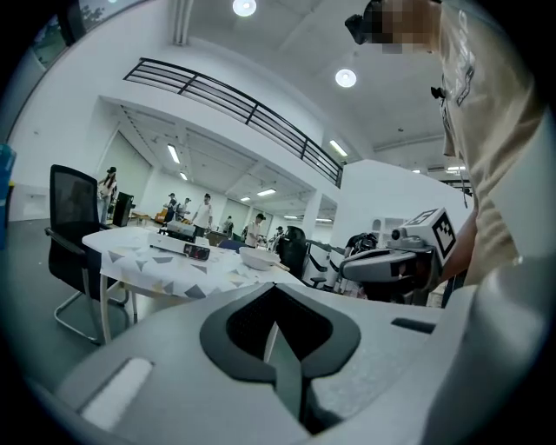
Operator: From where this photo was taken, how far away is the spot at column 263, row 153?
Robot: 2.37m
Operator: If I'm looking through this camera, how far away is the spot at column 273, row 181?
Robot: 4.06m
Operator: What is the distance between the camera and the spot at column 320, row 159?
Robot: 3.47m
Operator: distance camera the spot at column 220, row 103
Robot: 2.00m
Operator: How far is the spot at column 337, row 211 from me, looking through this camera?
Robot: 3.51m
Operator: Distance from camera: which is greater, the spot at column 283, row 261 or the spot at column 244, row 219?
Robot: the spot at column 244, row 219
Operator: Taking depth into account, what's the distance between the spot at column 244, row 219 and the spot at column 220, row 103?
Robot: 4.52m
